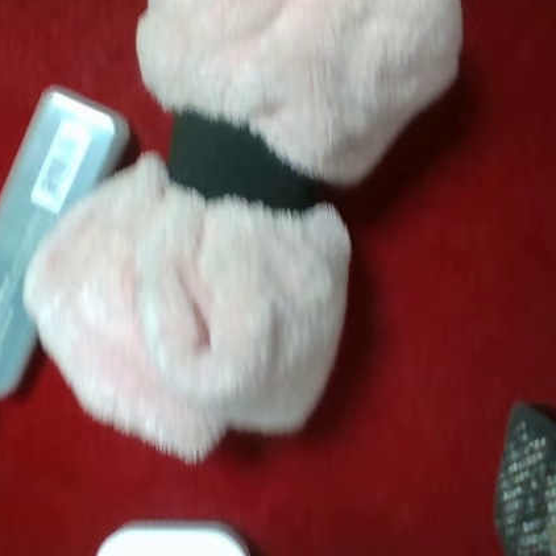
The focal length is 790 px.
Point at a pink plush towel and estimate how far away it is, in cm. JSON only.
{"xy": [187, 314], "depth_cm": 21.8}
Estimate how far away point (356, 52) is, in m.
0.217
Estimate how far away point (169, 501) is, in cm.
32.0
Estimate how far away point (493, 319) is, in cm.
29.1
